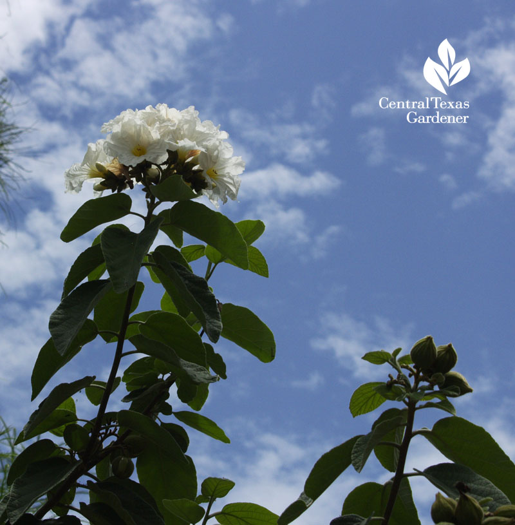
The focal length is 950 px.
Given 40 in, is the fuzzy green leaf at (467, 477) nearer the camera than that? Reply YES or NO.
YES
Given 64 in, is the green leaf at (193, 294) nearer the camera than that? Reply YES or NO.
YES
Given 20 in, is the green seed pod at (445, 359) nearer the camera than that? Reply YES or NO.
NO
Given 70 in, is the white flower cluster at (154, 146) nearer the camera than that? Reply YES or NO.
YES
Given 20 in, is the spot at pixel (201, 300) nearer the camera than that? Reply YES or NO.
NO
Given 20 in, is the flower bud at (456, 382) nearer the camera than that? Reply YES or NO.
NO
